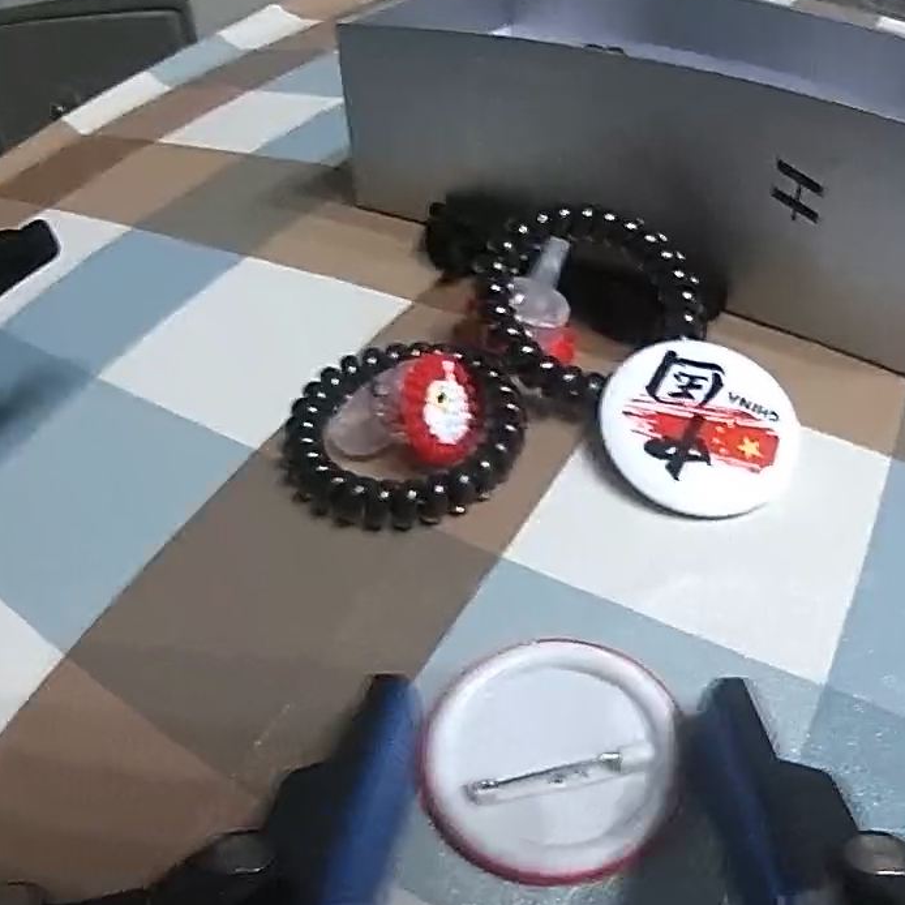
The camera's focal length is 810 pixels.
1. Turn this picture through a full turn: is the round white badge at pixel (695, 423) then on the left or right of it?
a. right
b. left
a.
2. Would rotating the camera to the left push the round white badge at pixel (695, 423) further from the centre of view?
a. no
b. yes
b.
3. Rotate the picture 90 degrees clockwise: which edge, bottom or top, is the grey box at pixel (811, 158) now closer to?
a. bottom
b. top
a.
